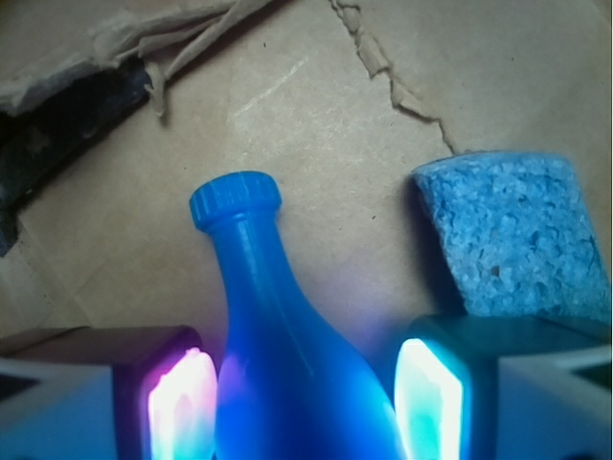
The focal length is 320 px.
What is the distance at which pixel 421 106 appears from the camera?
0.236 feet

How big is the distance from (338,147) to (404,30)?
33 millimetres

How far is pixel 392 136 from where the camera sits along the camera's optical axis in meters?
0.072

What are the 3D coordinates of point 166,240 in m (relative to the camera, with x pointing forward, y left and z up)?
(0.074, 0.029, -0.001)

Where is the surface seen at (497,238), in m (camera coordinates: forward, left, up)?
(0.061, -0.041, -0.001)

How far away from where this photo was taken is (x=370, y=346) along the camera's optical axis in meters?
0.072

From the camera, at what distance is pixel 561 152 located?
0.071m

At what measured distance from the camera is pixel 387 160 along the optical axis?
0.237ft

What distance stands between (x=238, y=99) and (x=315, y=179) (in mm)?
26

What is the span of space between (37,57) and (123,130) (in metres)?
0.030

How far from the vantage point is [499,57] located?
0.234ft

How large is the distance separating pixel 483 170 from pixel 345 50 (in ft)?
0.135

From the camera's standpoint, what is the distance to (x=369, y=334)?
0.237ft

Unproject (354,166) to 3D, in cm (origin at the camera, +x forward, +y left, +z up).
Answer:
(7.3, -1.5, 1.6)

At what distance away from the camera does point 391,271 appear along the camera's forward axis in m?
0.072

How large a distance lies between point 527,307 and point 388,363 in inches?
1.25

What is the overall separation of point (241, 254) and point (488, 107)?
0.218 feet

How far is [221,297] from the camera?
0.241 feet
